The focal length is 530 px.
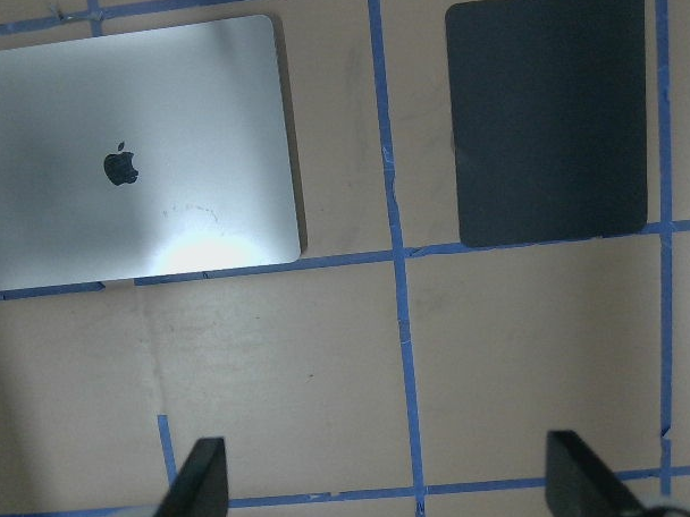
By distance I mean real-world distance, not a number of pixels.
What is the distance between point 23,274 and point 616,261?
549mm

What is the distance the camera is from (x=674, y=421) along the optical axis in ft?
1.64

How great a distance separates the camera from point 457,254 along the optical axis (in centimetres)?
48.0

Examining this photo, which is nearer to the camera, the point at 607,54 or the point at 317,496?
the point at 607,54

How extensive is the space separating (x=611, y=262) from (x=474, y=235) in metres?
0.12

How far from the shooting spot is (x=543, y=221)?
0.47m

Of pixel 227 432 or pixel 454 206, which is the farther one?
pixel 227 432

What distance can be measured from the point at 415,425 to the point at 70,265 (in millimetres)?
360

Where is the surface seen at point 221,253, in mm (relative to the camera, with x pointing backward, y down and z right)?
(-483, -5, -113)

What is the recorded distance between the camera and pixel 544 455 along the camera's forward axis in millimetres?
512

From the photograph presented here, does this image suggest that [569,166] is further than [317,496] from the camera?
No

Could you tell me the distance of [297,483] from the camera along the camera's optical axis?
529mm

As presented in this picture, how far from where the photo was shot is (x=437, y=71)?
0.45 metres

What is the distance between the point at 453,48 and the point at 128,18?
0.28 meters

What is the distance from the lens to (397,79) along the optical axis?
0.46 metres

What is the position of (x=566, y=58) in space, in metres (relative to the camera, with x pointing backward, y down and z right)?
(-0.444, -0.169, 0.187)

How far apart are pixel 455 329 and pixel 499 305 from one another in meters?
0.05

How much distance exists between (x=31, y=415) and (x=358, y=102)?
0.45 meters

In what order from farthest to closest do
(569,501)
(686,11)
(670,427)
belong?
(670,427)
(686,11)
(569,501)

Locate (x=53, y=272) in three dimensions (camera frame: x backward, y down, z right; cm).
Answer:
(-49.4, 1.3, -27.3)

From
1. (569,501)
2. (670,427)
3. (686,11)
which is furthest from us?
(670,427)

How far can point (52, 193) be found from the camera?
0.48m

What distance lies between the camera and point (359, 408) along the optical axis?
0.51 m
